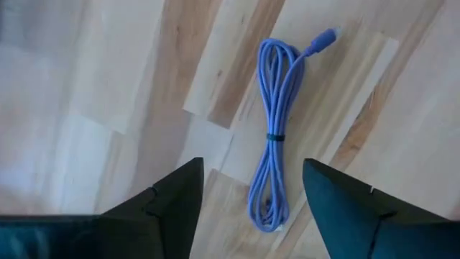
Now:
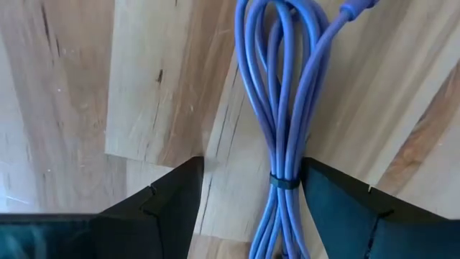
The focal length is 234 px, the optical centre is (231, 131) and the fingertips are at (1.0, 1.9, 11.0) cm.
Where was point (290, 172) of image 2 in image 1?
[276, 130]
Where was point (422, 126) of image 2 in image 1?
[358, 123]
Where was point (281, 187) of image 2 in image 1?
[271, 139]
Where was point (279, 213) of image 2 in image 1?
[267, 159]
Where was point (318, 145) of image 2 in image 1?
[294, 127]
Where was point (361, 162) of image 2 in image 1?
[320, 142]
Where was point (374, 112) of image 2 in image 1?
[328, 112]
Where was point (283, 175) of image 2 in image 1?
[273, 132]
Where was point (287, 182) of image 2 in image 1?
[275, 136]
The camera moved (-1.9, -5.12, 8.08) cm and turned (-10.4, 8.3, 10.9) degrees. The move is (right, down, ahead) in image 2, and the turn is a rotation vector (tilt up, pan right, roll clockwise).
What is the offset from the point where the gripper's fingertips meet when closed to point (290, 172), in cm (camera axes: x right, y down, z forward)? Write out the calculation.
In image 1: (276, 130)
Lens distortion: small
With the camera's turn undone = (276, 130) rotated by (10.4, -8.3, -10.9) degrees = (237, 82)
Parallax in y = 82 − 172 = -90 px
Pixels from centre = 82 − 131 = -49 px
Depth = (focal length × move down − pixels from centre × move ahead) ÷ parallax = (234 × (-5.12) − (-49) × 8.08) ÷ (-90) = (-1198.08 − (-395.92)) ÷ (-90) = -802.16 ÷ (-90) = 8.9 cm
Right of the camera = (x − centre x) × depth ÷ focal length = (290 − 231) × 8.9 ÷ 234 = 2.2 cm
Down from the camera = (y − centre y) × depth ÷ focal length = (172 − 131) × 8.9 ÷ 234 = 1.6 cm
Offset = (right, down, depth) − fingertips = (2.2, 1.6, 8.9) − (1.0, 1.9, 11.0) = (1.2, -0.3, -2.1) cm
Would the fingertips close on that exact spot? maybe
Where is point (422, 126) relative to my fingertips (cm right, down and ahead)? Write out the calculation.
In image 1: (358, 123)
Lens distortion: small
With the camera's turn undone = (358, 123) rotated by (10.4, -8.3, -10.9) degrees = (313, 62)
Parallax in x = 313 − 422 = -109 px
Pixels from centre = 313 − 231 = 82 px
Depth = (focal length × move right − pixels from centre × move ahead) ÷ parallax = (234 × (-1.9) − 82 × 8.08) ÷ (-109) = (-444.6 − 662.56) ÷ (-109) = -1107.16 ÷ (-109) = 10.2 cm
Right of the camera ≈ 8.5 cm
Down from the camera ≈ -0.2 cm
Offset = (right, down, depth) − fingertips = (8.5, -0.2, 10.2) − (1.0, 1.9, 11.0) = (7.5, -2.1, -0.8) cm
Would the fingertips close on that exact spot? no
